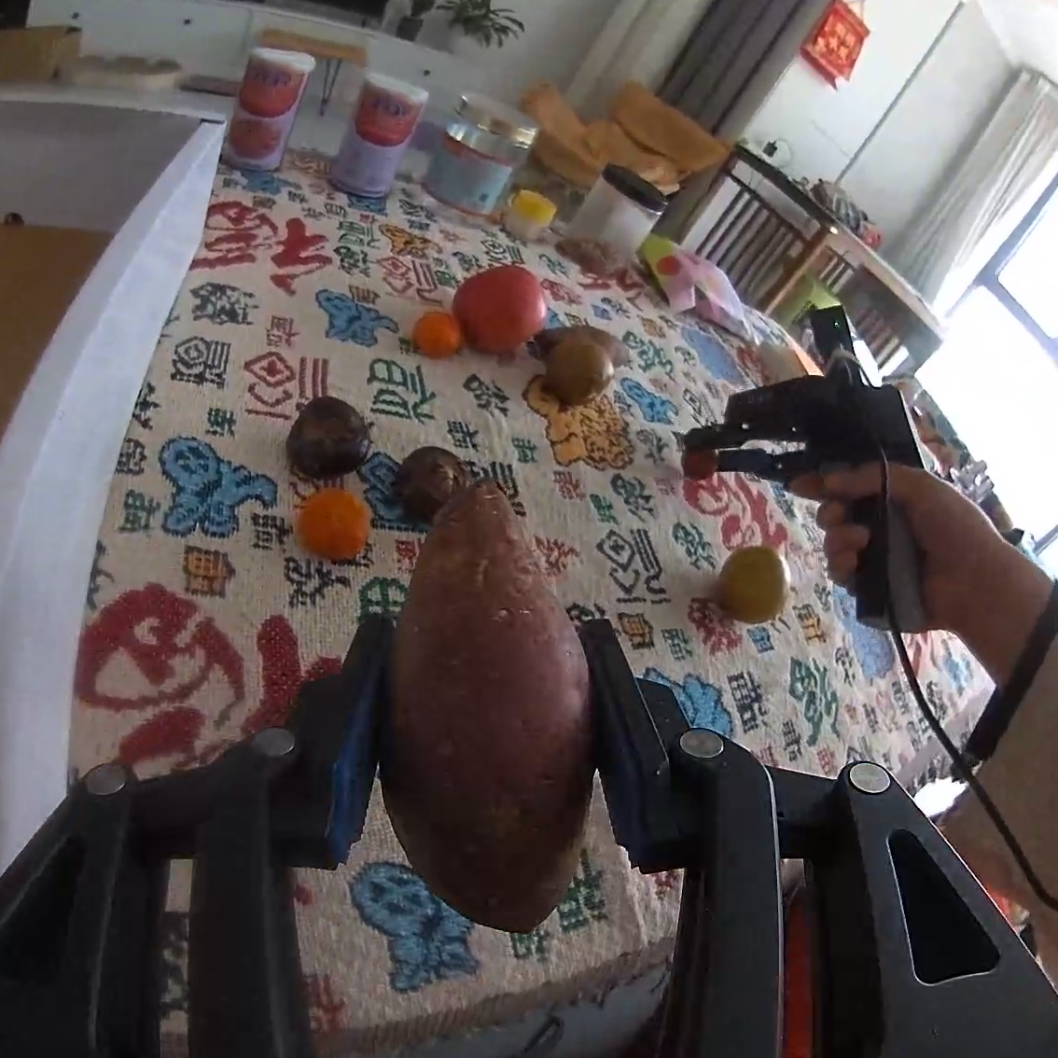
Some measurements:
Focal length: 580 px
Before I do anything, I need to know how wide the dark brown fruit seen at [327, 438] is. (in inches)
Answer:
1.6 in
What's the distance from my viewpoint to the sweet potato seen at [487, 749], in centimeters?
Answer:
8.5 cm
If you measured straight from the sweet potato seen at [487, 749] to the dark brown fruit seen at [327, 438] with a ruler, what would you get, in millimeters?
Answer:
216 mm
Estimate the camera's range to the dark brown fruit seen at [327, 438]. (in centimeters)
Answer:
27.6 cm
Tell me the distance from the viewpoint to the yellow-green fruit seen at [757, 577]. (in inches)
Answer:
13.3 in
